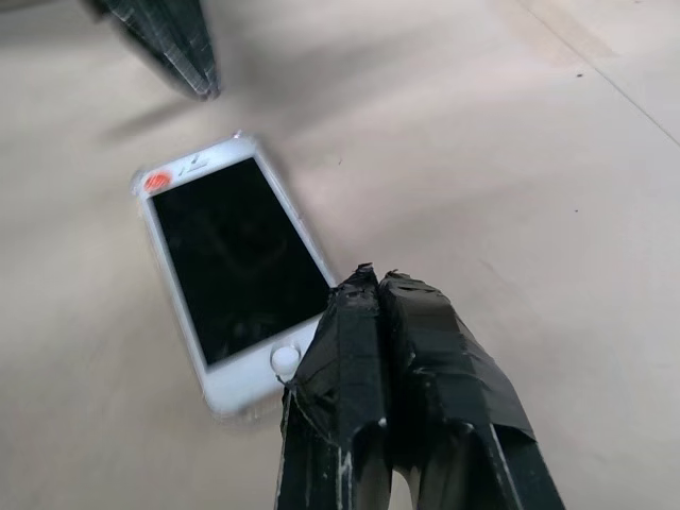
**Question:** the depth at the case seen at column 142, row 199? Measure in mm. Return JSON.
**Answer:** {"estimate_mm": 181}

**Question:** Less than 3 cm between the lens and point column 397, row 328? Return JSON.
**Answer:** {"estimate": false}

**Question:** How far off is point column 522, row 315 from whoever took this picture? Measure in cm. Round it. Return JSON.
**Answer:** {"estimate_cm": 15}

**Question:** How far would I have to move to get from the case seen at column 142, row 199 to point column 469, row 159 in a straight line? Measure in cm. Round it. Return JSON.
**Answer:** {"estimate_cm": 15}

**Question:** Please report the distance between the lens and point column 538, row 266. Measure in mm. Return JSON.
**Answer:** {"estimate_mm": 161}

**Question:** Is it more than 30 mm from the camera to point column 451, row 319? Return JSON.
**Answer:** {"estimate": true}

